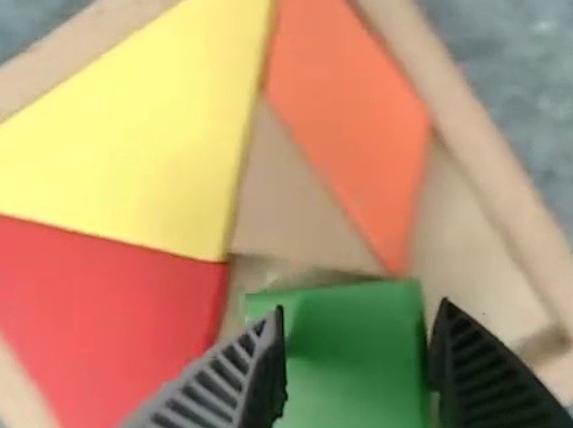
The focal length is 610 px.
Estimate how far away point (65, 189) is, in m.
0.132
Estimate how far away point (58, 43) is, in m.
0.132
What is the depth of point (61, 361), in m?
0.133
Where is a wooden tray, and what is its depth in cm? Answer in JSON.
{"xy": [522, 259], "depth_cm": 13.2}
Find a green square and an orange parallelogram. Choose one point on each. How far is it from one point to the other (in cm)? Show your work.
Green square: at (355, 399), depth ≈ 12.4 cm
Orange parallelogram: at (355, 129), depth ≈ 12.8 cm
Gap across the image ≈ 5.6 cm
Depth gap = 12.8 − 12.4 = 0.4 cm
Distance = √(gap across the image² + depth gap²) = √(5.6² + 0.4²) = 5.6 cm
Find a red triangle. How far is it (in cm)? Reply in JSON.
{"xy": [82, 311], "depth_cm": 13.3}
